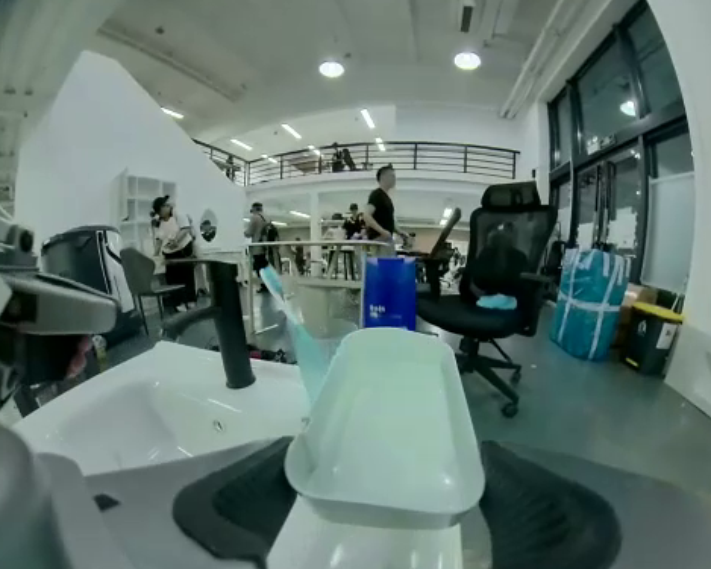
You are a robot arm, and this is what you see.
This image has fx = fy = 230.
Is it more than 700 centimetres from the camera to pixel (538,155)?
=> no
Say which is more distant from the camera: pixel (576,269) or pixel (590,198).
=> pixel (590,198)
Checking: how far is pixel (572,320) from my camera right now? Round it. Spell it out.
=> one hundred thirty-six centimetres
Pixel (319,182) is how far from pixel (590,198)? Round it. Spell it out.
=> five hundred thirty-eight centimetres
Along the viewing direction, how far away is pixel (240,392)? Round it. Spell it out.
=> twenty-nine centimetres
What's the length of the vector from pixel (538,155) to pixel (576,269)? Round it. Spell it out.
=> three hundred seventy-four centimetres
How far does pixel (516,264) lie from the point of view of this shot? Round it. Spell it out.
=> one hundred two centimetres
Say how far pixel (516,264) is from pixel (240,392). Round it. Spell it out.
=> one hundred twenty-five centimetres
